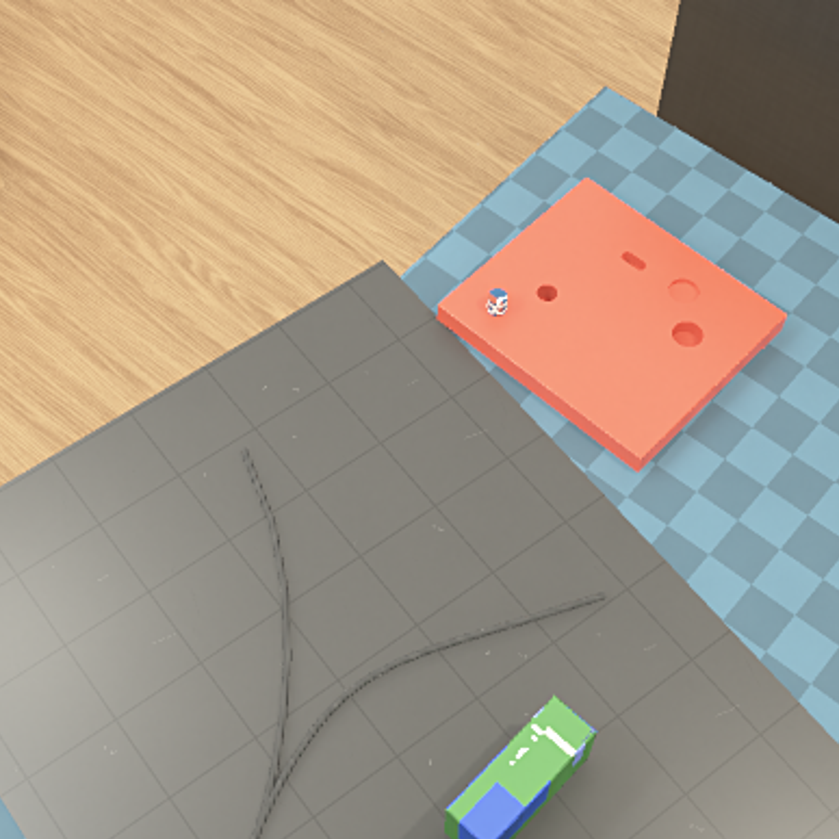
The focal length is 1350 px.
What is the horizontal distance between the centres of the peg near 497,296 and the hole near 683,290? 11.0 centimeters
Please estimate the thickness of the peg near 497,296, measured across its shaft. 1.1 centimeters
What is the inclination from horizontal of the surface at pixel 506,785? 0 degrees
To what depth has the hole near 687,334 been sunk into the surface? 1.0 centimeters
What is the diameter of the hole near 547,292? 1.2 centimeters
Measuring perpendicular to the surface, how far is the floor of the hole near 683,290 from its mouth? 0.4 centimeters
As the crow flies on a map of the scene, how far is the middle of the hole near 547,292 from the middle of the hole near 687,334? 8.4 centimeters
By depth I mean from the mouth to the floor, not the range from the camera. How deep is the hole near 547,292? 1.3 centimeters
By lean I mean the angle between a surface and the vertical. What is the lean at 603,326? 90 degrees
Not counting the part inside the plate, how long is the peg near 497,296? 1.2 centimeters
